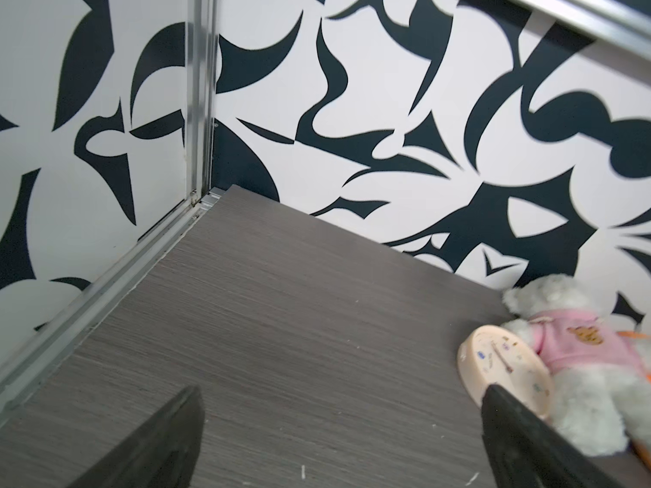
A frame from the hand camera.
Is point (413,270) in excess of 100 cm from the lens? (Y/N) N
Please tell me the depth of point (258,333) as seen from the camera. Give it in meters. About 0.355 m
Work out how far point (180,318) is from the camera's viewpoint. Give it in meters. About 0.340 m
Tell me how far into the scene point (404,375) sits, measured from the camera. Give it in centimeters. About 37.2 cm
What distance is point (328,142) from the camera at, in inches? About 19.0 in
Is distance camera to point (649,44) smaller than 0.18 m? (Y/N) N
